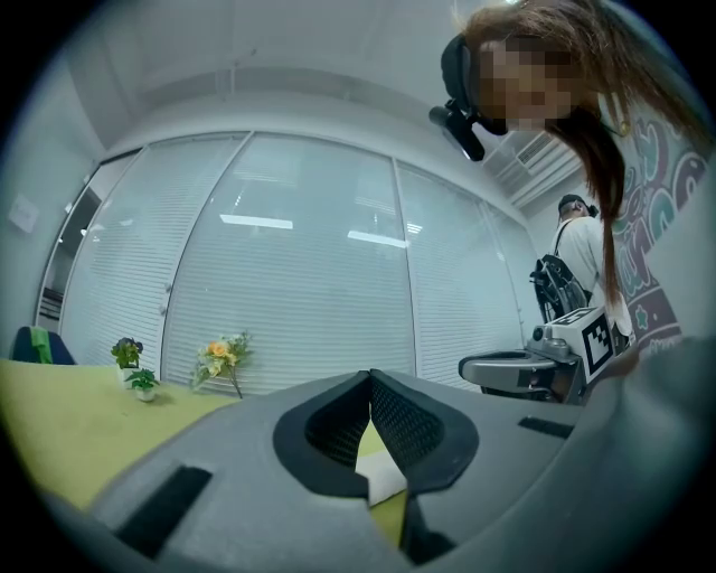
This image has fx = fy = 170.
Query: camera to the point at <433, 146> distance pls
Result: 1.465m
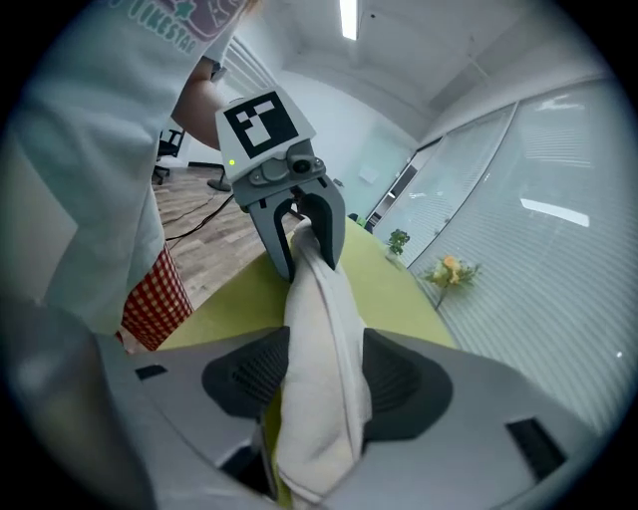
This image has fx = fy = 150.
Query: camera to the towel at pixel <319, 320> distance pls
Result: 0.115m
